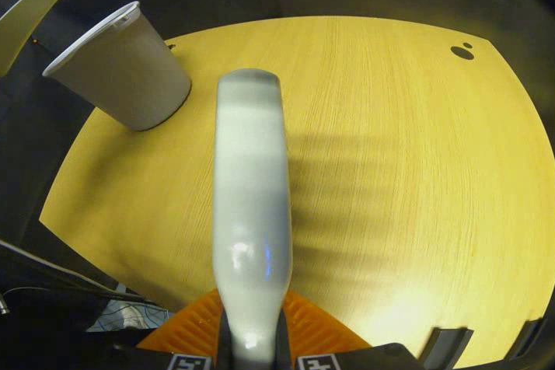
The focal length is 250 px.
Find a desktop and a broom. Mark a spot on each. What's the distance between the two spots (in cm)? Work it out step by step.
Desktop: at (406, 165), depth ≈ 26.3 cm
Broom: at (251, 204), depth ≈ 10.7 cm
Gap in the image plane ≈ 20.5 cm
Depth gap = 26.3 − 10.7 = 15.6 cm
Distance = √(gap in the image plane² + depth gap²) = √(20.5² + 15.6²) = 25.8 cm
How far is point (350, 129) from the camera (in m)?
0.311
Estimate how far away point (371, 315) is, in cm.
21.9
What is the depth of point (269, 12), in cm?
49.6
